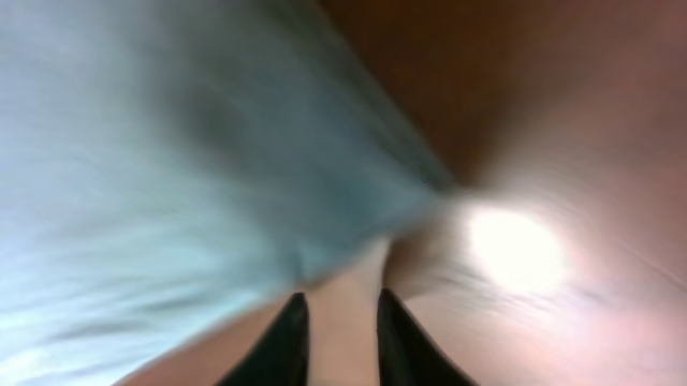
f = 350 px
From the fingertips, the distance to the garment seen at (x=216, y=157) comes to 2 inches.
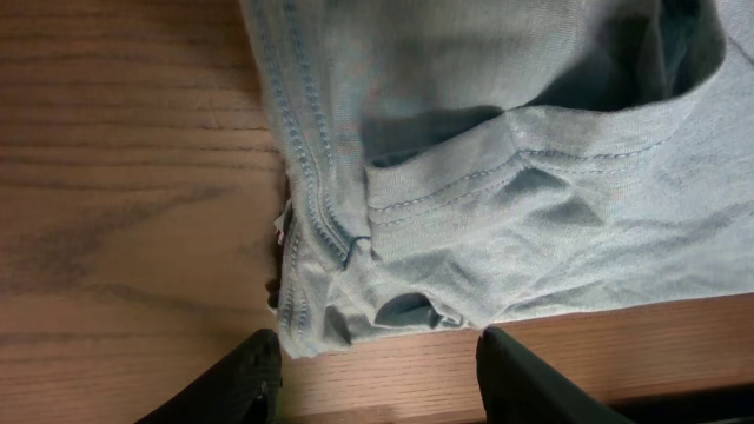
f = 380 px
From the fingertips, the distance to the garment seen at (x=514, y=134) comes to 4 inches.
